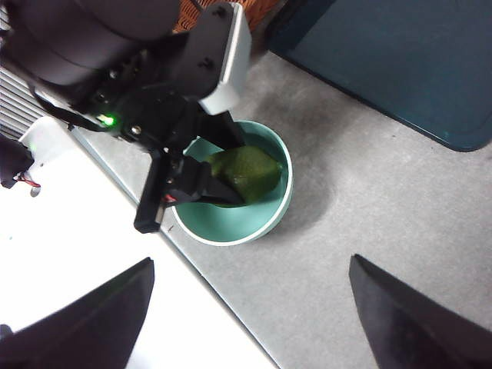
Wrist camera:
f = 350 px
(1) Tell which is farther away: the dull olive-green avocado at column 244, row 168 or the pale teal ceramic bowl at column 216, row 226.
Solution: The pale teal ceramic bowl
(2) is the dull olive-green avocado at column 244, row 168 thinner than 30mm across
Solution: Nope
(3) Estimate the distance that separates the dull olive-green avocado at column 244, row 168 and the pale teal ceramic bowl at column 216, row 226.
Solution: Roughly 7.8cm
